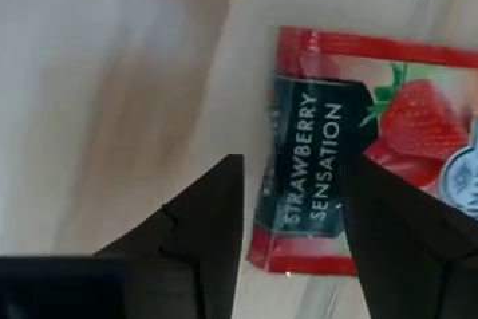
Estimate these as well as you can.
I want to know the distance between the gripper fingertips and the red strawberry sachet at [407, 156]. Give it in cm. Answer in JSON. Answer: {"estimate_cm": 2.9}
